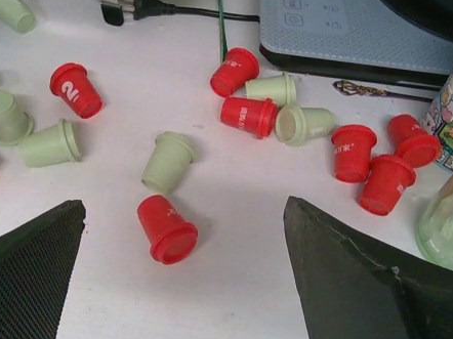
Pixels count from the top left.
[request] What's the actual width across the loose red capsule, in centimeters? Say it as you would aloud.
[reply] three centimetres
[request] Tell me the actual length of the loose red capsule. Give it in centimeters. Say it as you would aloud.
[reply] five centimetres
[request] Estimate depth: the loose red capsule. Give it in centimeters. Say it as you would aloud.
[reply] twenty-seven centimetres
